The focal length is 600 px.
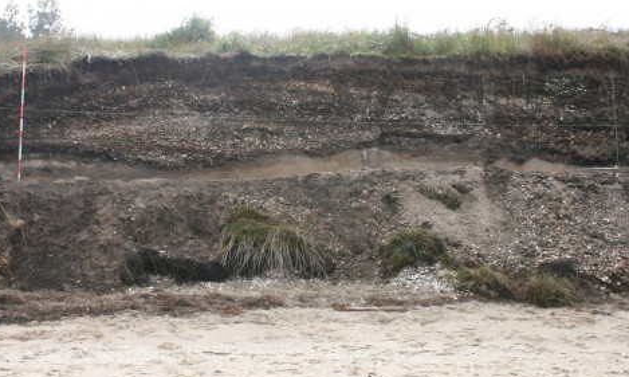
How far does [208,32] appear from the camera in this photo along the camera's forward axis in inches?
457

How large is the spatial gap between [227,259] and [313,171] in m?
2.71

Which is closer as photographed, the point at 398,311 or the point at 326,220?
the point at 398,311

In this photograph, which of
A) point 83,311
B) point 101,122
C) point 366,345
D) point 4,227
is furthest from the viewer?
point 101,122

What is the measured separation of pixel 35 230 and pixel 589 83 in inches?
337

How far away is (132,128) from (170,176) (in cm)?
100

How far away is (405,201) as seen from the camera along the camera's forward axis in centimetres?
791

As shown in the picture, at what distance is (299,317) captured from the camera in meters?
5.73

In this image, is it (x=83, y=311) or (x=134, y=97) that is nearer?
(x=83, y=311)

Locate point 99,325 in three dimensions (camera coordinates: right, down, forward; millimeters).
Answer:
(-1887, 1206, 5413)

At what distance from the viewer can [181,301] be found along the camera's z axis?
6141 millimetres

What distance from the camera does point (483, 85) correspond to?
9.94 metres

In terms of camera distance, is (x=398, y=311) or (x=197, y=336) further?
(x=398, y=311)

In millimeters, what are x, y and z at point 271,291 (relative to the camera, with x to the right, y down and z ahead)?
(-466, 1127, 6618)

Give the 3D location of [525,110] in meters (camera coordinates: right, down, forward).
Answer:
(3.43, -1.27, 9.71)

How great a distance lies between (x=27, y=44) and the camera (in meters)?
10.3

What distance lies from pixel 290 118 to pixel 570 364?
633 centimetres

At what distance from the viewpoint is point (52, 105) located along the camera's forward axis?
9.51 meters

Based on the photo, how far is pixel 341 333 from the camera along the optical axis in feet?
16.9

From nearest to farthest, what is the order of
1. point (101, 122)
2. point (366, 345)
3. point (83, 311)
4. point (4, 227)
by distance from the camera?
1. point (366, 345)
2. point (83, 311)
3. point (4, 227)
4. point (101, 122)

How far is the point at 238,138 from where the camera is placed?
9434 millimetres

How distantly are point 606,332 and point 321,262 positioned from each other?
10.6 ft

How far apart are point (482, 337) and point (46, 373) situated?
331 centimetres
